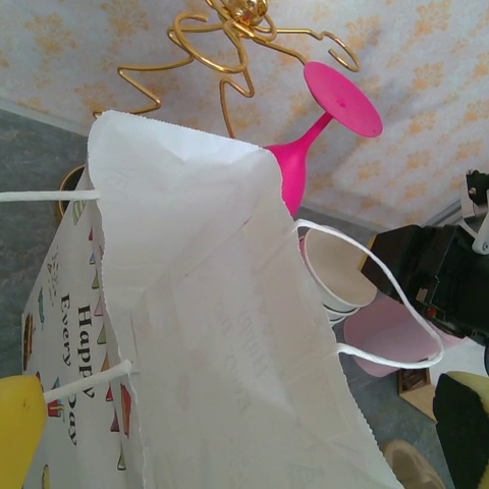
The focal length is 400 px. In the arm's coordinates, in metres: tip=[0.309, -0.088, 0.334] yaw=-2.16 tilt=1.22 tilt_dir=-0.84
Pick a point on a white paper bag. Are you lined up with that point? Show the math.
White paper bag: at (243, 402)
Where the gripper would land if lowered straight down: below the picture
Gap right in the picture ≈ 0.103 m
Gap up in the picture ≈ 0.058 m
Picture right, in the arm's axes = (cos(yaw), sin(yaw)) = (cos(-2.16), sin(-2.16)) = (-0.556, -0.831)
Picture up, in the arm's axes = (-sin(yaw), cos(yaw)) = (0.831, -0.556)
Move = gap right × picture right + gap up × picture up = 0.103 × (-0.556, -0.831) + 0.058 × (0.831, -0.556) = (-0.009, -0.118) m
New position = tip + move = (0.309, -0.088) + (-0.009, -0.118) = (0.300, -0.206) m
Length of the move = √((-0.009)² + (-0.118)²) = 0.118 m
Lined up (within 0.02 m)? 0.118 ≥ 0.02, so no
